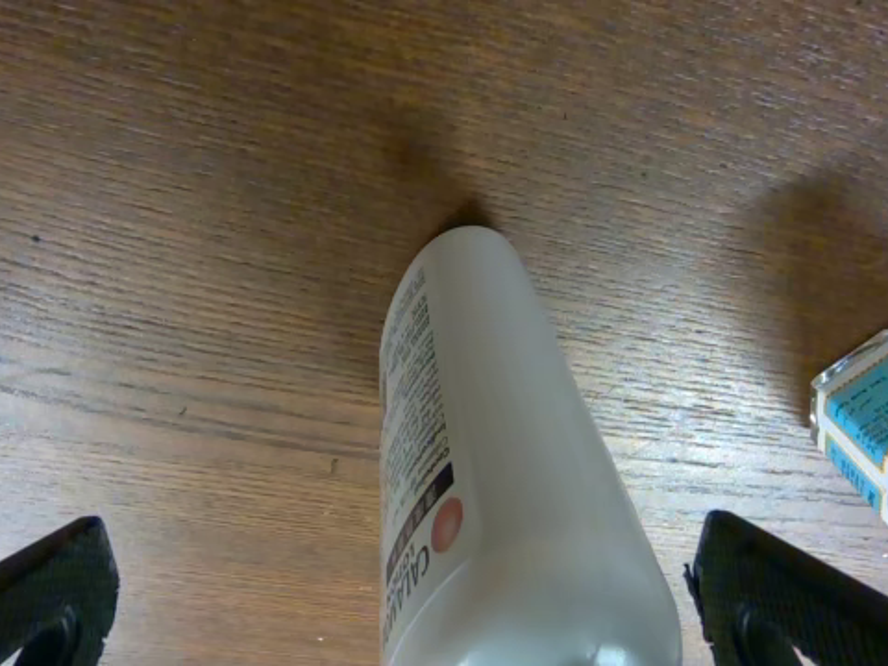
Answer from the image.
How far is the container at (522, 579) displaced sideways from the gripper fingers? 0.6 inches to the right
